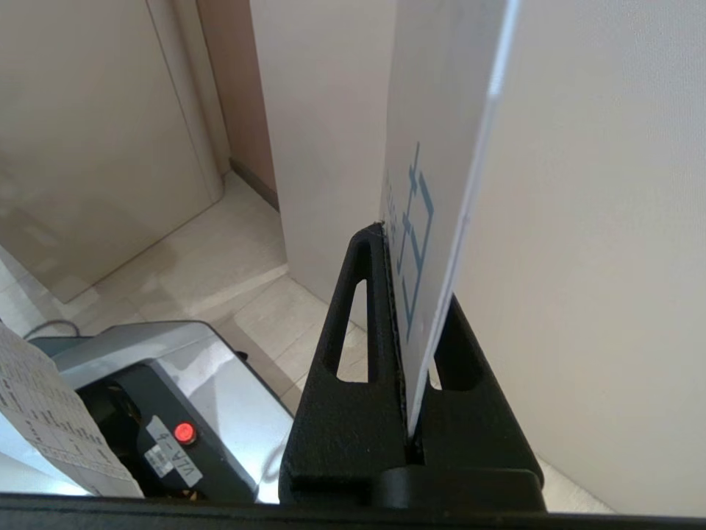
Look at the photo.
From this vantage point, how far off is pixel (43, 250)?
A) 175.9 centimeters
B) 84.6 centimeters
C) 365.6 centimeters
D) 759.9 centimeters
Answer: B)
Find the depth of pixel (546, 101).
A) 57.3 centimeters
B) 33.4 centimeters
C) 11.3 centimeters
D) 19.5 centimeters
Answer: B)
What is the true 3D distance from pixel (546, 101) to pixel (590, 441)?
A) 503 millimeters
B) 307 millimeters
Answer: A)
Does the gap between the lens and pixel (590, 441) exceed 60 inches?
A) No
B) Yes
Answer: A)
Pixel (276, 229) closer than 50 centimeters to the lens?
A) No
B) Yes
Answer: A)
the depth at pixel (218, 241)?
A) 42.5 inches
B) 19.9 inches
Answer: A)
